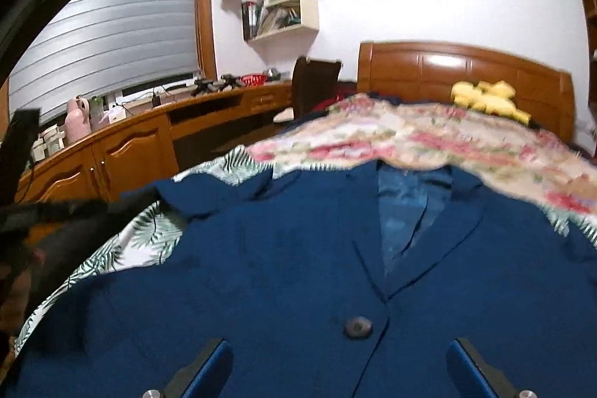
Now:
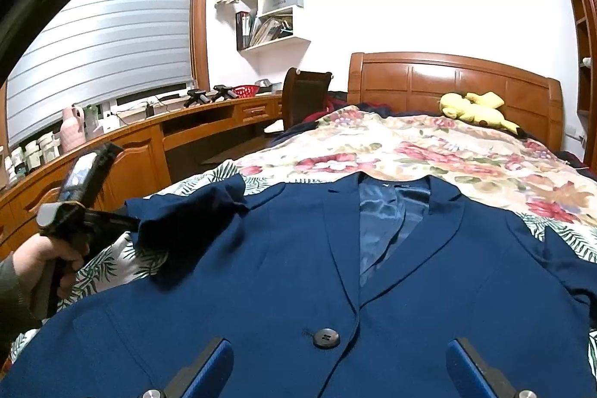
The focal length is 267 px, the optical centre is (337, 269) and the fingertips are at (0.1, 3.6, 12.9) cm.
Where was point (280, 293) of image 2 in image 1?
[304, 281]
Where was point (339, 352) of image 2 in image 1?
[373, 343]
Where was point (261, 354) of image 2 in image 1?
[287, 346]
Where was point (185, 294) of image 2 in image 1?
[198, 284]
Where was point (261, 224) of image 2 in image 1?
[276, 211]
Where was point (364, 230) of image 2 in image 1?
[385, 218]
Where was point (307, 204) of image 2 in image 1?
[325, 191]
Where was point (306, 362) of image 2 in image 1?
[338, 353]
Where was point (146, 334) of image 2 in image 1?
[155, 327]
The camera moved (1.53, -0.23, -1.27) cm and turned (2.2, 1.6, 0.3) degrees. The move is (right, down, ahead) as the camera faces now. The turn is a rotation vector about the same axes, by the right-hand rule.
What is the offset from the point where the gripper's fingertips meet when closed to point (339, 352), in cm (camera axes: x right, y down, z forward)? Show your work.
In image 1: (373, 343)
Lens distortion: small
With the camera's turn undone = (373, 343) rotated by (-2.2, -1.6, -0.3) degrees = (366, 354)
Parallax in x = 366 - 339 = 27 px
Pixels from centre = 366 - 337 = 29 px
Depth = (focal length * move right - pixels from centre * move ahead) / parallax = (267 * 1.53 - 29 * (-1.27)) / 27 = (408.51 - (-36.83)) / 27 = 445.34 / 27 = 16.5 cm
Right of the camera ~ 0.1 cm
Down from the camera ~ 5.3 cm
From the fingertips = (right, down, depth) - fingertips = (0.1, 5.3, 16.5) - (0.1, 3.6, 12.9) = (0.0, 1.7, 3.6) cm
Between the fingers? no
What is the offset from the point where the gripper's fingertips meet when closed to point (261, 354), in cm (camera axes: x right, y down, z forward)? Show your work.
In image 1: (287, 346)
Lens distortion: too large to triangulate
Depth by eye ~ 16.0 cm
Right of the camera ~ -4.9 cm
Down from the camera ~ 5.4 cm
From the fingertips = (right, down, depth) - fingertips = (-4.9, 5.4, 16.0) - (0.1, 3.6, 12.9) = (-5.0, 1.8, 3.1) cm
Between the fingers? no
